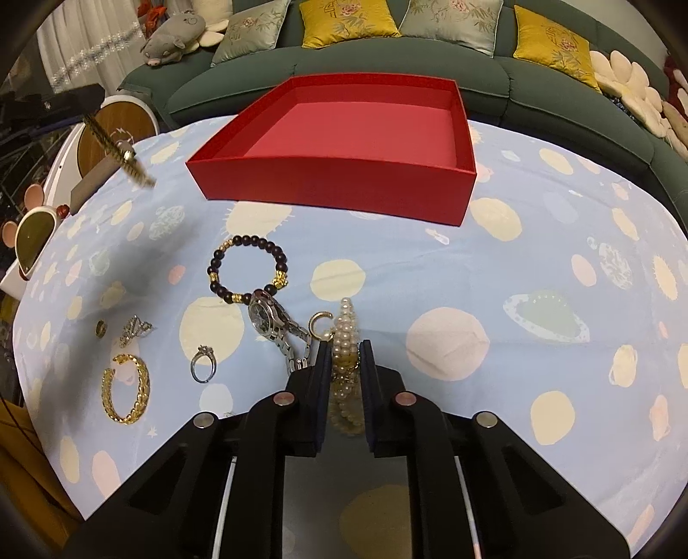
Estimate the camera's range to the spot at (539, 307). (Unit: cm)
13.8

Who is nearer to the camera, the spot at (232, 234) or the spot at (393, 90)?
spot at (232, 234)

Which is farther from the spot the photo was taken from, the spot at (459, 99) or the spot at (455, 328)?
spot at (459, 99)

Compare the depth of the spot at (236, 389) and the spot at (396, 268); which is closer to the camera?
spot at (236, 389)

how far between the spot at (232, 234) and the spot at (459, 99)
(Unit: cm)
26.0

